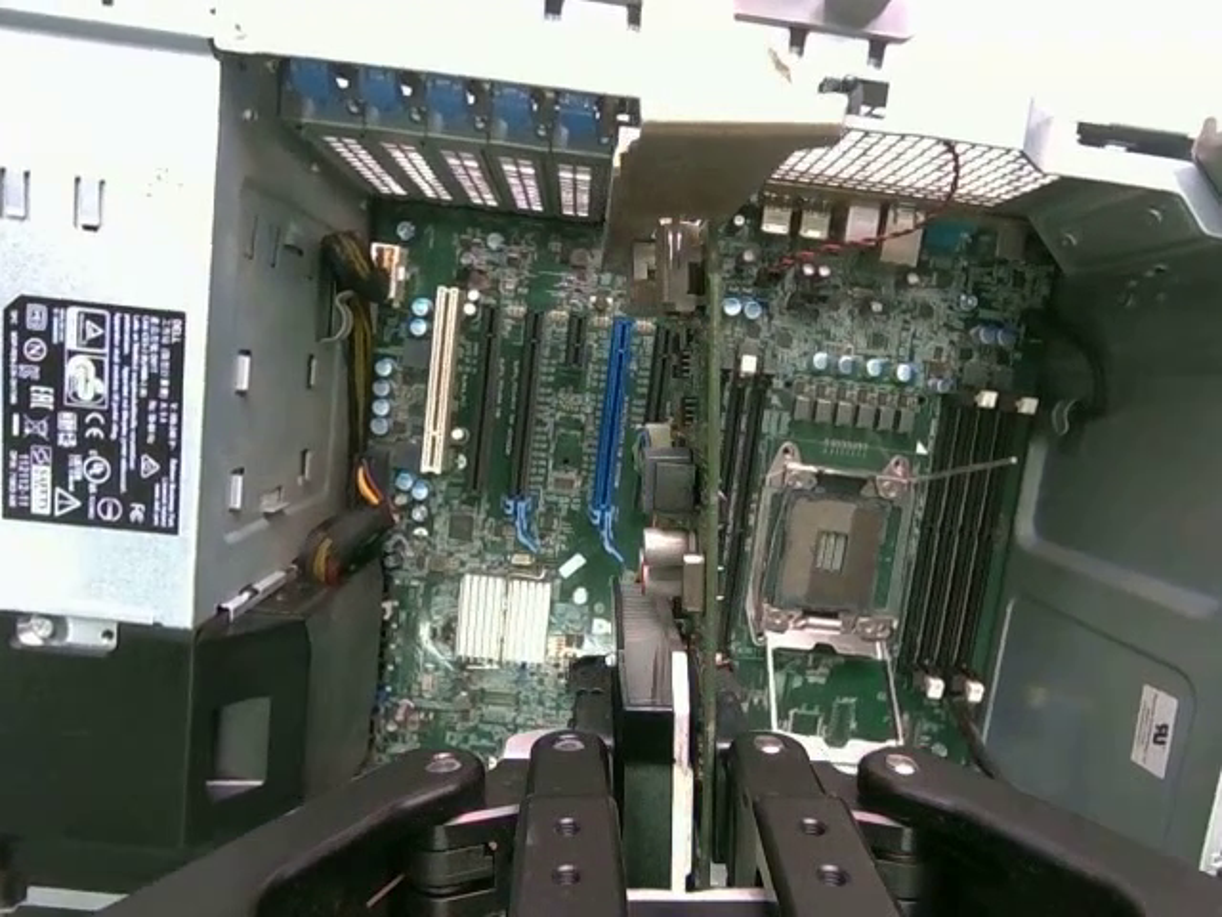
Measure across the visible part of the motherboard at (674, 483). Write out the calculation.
Real size ≈ 30.5 cm
Edges: (393, 480), (1014, 487)
Size in pixels = √((1014 − 393)² + (487 − 480)²) = 621 px
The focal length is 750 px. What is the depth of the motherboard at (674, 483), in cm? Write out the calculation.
Depth = focal length × real size / size in pixels = 750 × 30.5 / 621 = 36.8 cm
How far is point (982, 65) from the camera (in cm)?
37.0
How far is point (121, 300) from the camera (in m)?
0.210
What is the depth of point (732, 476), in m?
0.367
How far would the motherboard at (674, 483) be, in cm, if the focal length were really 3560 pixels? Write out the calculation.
Depth = focal length × real size / size in pixels = 3560 × 30.5 / 621 = 174.8 cm
